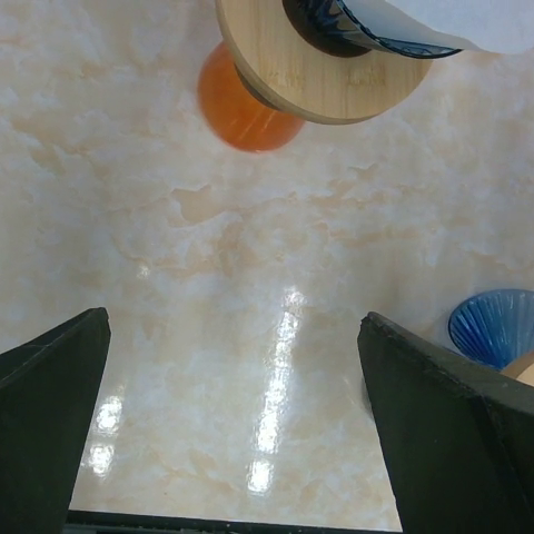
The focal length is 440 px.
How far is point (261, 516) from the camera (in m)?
0.354
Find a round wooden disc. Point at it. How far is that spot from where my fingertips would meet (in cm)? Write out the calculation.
Where the fingertips would meet: pixel (231, 323), depth ≈ 14.9 cm
Round wooden disc: pixel (323, 88), depth ≈ 20.9 cm
Forward = object depth - fingertip depth = 20.9 - 14.9 = 6.0 cm
Right of the fingertips ≈ 4.5 cm
Down from the fingertips ≈ -10.6 cm
Distance = sqrt(forward^2 + right^2 + down^2) = sqrt(6.0^2 + 4.5^2 + (-10.6)^2) = 13.0 cm
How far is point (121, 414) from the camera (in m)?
0.327
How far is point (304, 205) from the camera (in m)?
0.359
